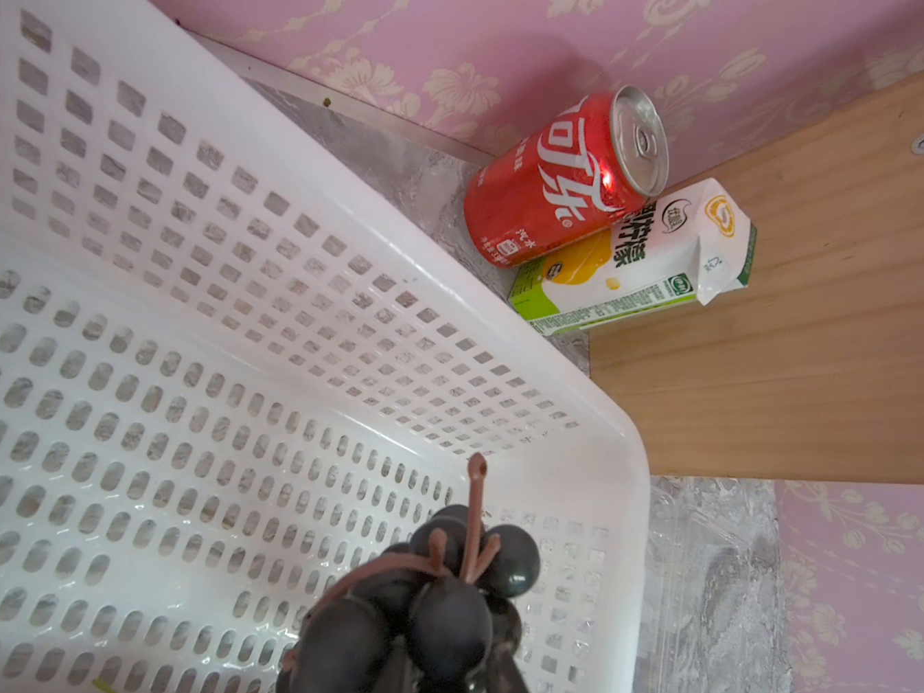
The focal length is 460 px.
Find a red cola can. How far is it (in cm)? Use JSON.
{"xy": [581, 173], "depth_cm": 24.1}
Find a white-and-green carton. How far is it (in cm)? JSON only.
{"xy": [672, 255], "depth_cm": 24.9}
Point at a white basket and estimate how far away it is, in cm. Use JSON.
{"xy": [224, 373], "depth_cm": 21.1}
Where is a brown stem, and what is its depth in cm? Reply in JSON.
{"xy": [471, 539], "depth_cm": 11.8}
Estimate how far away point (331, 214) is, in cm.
14.0
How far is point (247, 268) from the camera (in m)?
0.164
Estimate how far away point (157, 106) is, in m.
0.118
